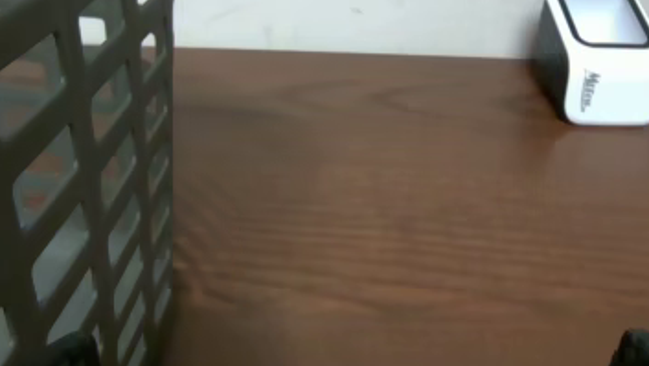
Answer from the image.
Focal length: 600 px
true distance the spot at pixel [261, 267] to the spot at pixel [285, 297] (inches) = 1
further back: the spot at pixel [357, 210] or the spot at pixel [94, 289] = spot at pixel [357, 210]
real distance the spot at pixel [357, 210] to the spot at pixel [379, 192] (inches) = 1
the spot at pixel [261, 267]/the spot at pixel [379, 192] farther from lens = spot at pixel [379, 192]
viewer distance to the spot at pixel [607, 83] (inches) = 18
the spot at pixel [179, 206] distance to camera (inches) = 15
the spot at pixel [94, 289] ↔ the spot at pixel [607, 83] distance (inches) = 17
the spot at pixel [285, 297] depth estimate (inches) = 13
